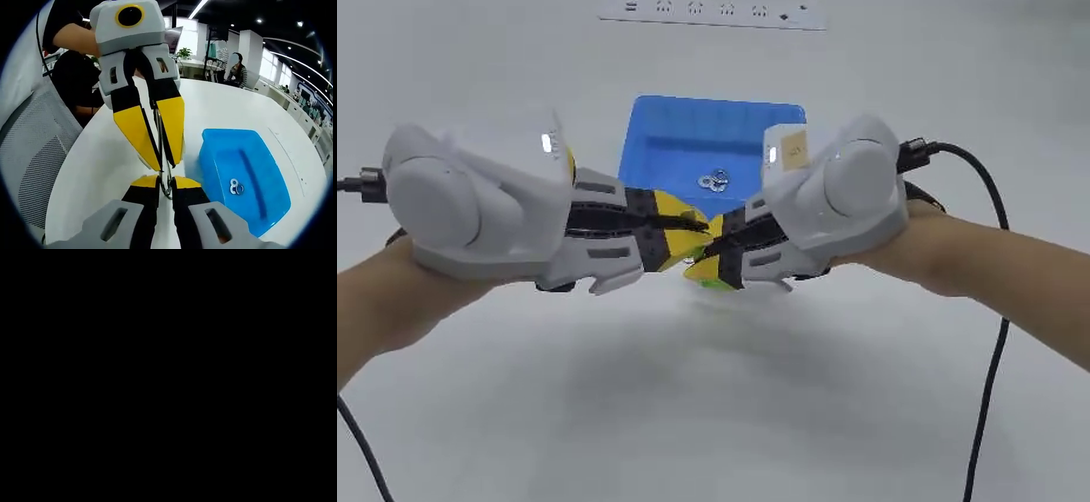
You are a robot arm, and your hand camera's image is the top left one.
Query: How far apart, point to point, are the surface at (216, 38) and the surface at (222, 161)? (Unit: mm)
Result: About 1925 mm.
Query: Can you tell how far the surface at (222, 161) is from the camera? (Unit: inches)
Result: Somewhere near 6.8 in.
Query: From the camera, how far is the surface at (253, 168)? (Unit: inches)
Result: The surface at (253, 168) sits about 5.9 in away.
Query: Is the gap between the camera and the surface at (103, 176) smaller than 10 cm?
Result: No
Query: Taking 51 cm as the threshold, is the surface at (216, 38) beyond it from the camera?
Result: Yes
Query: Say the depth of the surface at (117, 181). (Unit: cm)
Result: It's 13.8 cm away.
